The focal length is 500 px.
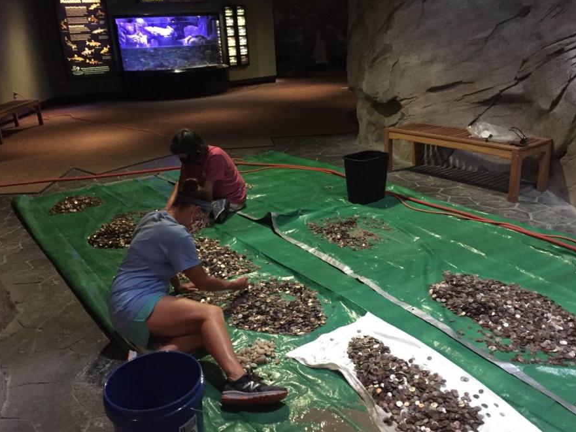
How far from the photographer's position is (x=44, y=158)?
7525 millimetres

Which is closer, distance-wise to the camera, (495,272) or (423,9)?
(495,272)

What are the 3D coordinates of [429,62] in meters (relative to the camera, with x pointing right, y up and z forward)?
(1.72, 1.87, 6.15)

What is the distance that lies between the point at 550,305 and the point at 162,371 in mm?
2196

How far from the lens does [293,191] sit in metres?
5.19

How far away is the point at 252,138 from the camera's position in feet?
26.7

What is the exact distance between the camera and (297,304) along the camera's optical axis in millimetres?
3034

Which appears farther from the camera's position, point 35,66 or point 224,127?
point 35,66

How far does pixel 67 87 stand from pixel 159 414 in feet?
44.6

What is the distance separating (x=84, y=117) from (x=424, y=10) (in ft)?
26.4

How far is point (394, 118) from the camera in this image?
6.69m

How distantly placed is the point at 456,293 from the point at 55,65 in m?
13.0

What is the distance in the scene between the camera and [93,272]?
142 inches

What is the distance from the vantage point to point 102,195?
210 inches

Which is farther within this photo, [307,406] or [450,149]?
[450,149]

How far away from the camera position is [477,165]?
5892 millimetres

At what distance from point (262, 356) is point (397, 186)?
2.98 m

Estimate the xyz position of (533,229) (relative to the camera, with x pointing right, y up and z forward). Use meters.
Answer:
(1.95, -0.10, 4.00)

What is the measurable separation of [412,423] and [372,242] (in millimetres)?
1930

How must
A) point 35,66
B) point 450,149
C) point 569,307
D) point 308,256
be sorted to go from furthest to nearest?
point 35,66
point 450,149
point 308,256
point 569,307

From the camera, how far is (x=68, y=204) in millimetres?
4986

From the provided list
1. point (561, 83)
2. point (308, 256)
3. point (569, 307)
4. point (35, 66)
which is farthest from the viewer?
point (35, 66)

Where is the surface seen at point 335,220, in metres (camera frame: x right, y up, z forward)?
(0.41, -0.04, 4.35)
